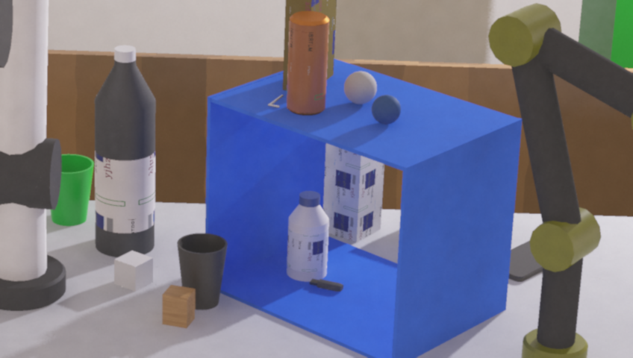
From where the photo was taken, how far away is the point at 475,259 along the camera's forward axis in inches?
106.36

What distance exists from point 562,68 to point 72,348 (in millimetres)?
751

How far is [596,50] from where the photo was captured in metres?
4.881

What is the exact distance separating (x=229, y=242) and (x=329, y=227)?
8.93 inches

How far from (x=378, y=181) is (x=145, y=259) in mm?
401

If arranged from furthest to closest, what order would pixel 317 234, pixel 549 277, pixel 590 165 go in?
pixel 590 165
pixel 317 234
pixel 549 277

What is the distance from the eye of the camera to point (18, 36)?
8.689 feet

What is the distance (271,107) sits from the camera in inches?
106.02

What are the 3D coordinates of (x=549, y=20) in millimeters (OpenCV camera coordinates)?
(297, -203, 2520)

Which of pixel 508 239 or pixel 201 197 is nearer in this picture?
pixel 508 239

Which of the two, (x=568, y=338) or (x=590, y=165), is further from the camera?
(x=590, y=165)

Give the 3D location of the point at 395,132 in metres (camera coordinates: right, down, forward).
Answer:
(0.106, -0.062, 2.626)

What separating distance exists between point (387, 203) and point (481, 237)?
80.1 centimetres

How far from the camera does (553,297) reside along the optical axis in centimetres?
259.5

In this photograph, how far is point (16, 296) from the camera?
2.726 metres

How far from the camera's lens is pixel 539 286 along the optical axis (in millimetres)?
2877

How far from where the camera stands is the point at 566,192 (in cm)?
255.0
